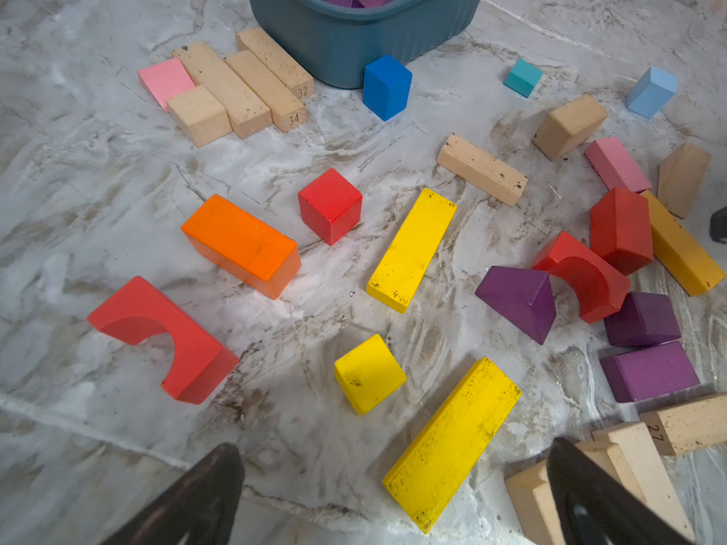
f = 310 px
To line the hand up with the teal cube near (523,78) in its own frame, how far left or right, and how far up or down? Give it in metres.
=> Right by 0.127 m / up by 0.119 m
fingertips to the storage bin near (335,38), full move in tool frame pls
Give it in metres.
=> Left by 0.044 m / up by 0.136 m / forward by 0.215 m
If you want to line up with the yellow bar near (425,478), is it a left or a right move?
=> Right
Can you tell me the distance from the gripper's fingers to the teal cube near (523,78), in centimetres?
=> 34.1 cm
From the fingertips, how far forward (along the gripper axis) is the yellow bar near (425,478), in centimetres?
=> 3.3 cm
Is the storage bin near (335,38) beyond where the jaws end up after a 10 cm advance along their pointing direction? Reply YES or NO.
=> YES
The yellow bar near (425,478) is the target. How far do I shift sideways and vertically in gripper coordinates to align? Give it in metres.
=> Right by 0.015 m / down by 0.064 m
